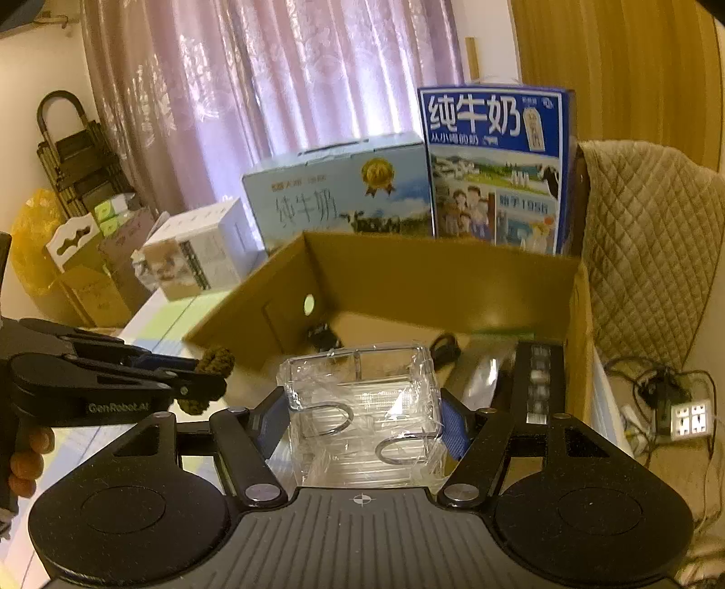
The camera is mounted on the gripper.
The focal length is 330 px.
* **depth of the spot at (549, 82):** 39 cm
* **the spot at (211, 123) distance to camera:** 128 cm
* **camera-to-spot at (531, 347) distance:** 27 cm
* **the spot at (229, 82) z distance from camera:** 114 cm
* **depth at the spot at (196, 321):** 54 cm
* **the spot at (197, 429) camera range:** 8 cm
